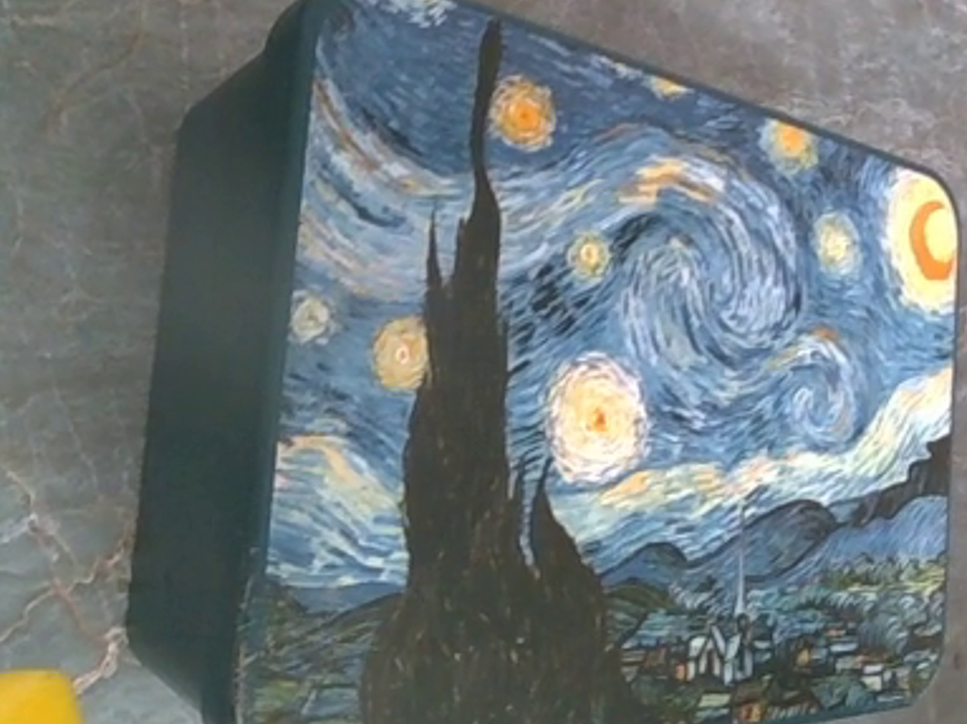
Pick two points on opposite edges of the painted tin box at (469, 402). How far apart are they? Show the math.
Real span ~ 17.9 cm
Opposite edges: (155, 370), (946, 451)
Span in the image = sqrt((946 - 155)**2 + (451 - 370)**2) = 795 px
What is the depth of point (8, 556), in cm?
18.7
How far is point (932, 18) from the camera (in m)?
0.376
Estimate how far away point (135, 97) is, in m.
0.203
